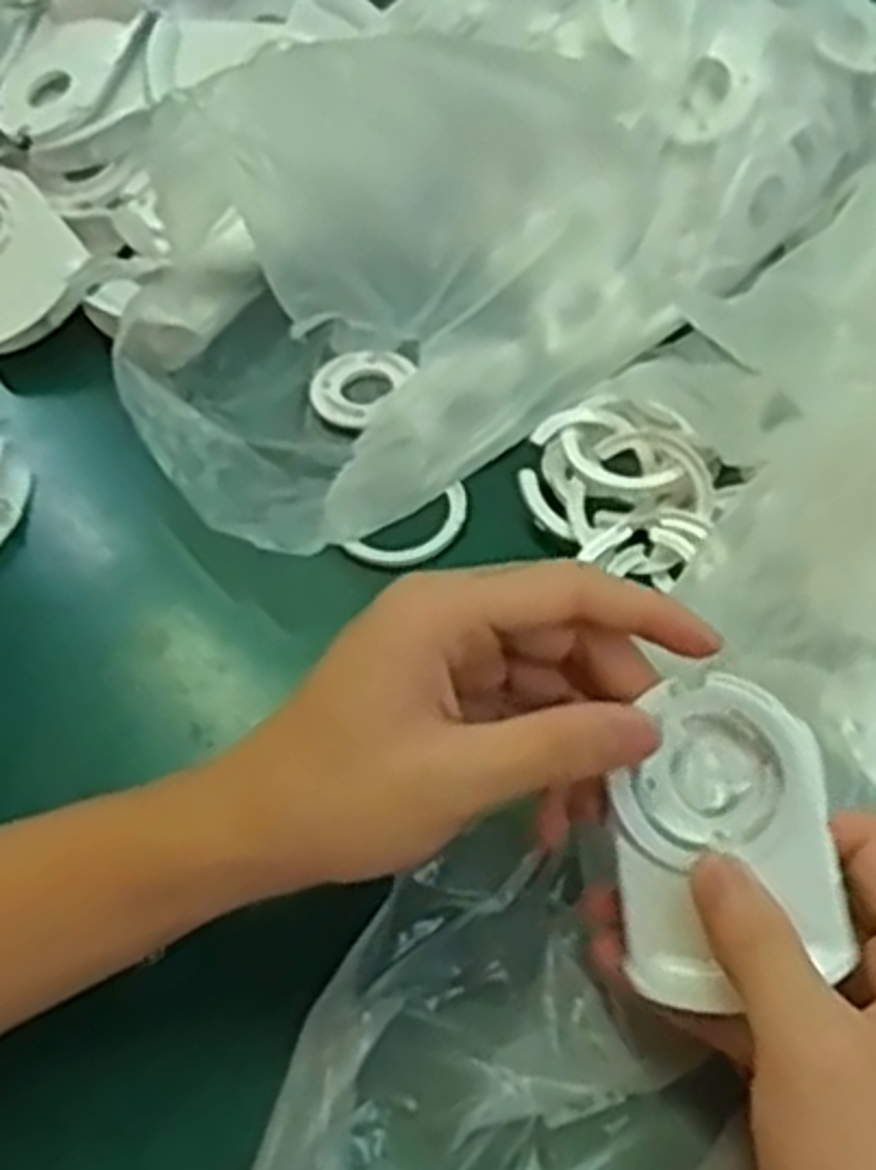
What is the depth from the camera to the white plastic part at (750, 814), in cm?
35.5
